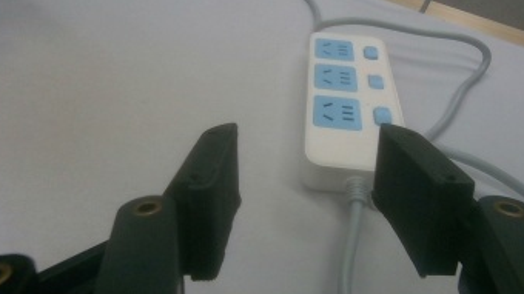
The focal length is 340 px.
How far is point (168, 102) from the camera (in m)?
0.281
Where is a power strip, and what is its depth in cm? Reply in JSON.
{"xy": [352, 100], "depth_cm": 25.1}
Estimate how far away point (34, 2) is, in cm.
38.2
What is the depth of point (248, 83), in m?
0.303
